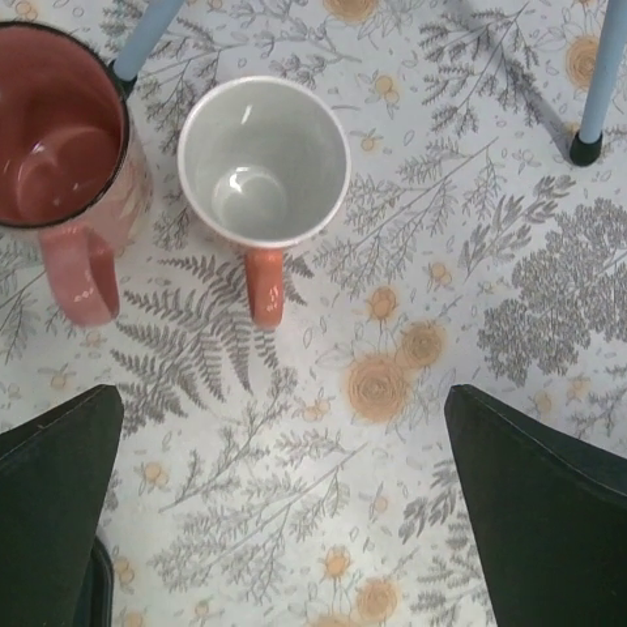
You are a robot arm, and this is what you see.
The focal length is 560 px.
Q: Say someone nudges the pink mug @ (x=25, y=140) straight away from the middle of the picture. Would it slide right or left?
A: left
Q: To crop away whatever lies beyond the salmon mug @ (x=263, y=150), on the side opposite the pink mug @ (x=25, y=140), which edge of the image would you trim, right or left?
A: right
